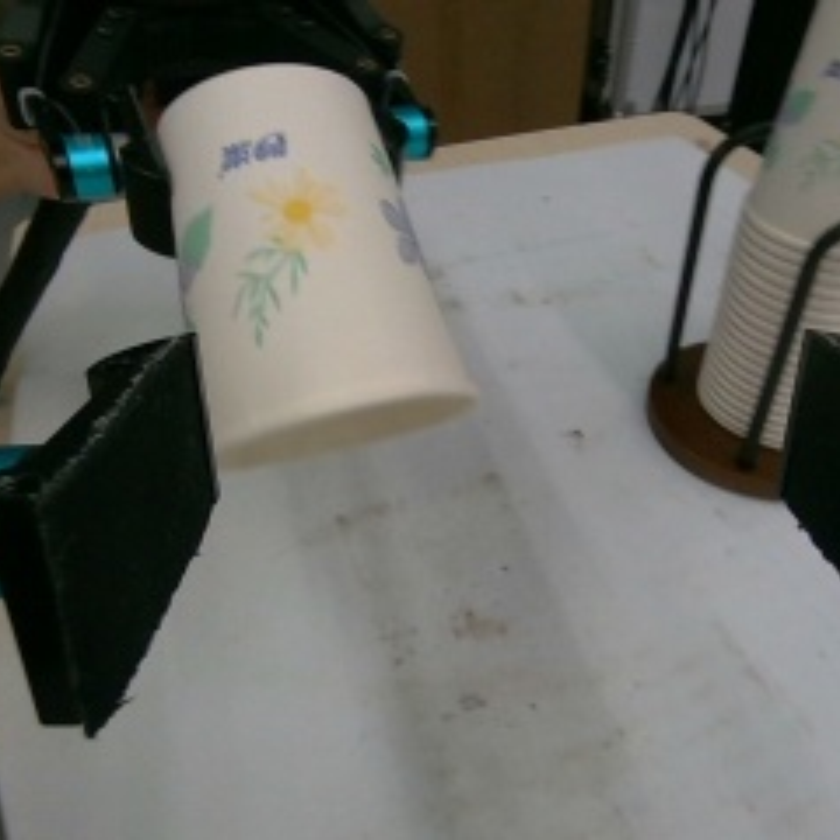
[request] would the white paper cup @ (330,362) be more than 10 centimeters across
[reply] No
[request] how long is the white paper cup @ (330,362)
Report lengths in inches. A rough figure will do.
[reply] 3 inches
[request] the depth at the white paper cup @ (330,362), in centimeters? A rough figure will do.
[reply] 15 centimeters
